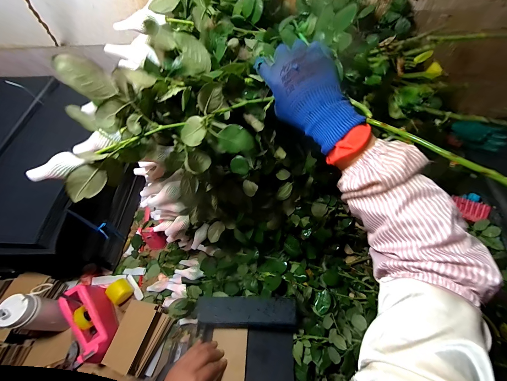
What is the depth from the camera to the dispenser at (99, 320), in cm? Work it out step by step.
Opposite edges: (76, 285), (100, 362)
Physical size across the line of sight ≈ 21.7 cm
Apparent size = √((100 - 76)² + (362 - 285)²) = 81 px
Focal length ≈ 230 px
Distance from the camera = focal length · physical size / apparent size = 230 · 21.7 / 81 = 61.6 cm
